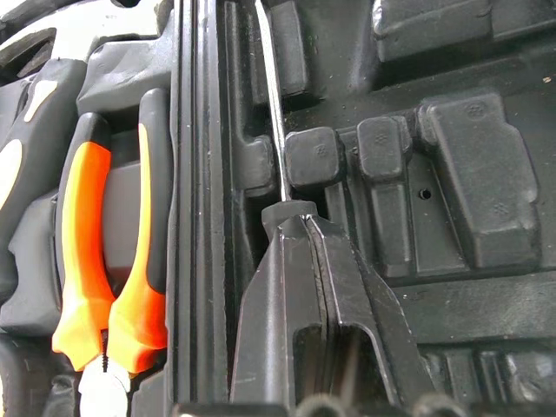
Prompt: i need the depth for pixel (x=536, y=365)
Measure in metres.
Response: 0.081 m

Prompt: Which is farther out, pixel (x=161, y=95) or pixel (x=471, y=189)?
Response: Pixel (x=161, y=95)

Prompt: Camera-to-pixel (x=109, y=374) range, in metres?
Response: 0.110 m

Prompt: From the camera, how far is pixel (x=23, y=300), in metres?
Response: 0.131 m

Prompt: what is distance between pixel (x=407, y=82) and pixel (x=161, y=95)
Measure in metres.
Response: 0.092 m

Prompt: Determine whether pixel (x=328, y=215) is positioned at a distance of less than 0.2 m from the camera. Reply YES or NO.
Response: YES

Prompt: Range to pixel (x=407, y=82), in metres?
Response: 0.120 m

